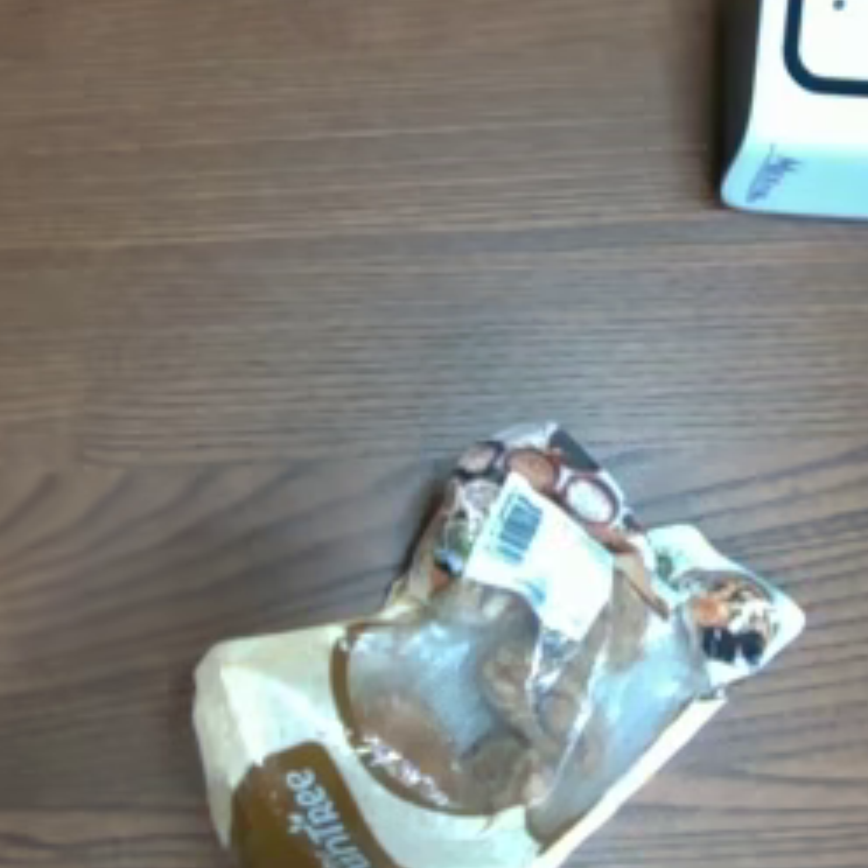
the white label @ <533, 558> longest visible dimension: 5.1cm
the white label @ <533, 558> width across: 3.1cm
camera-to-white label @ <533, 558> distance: 40.5cm
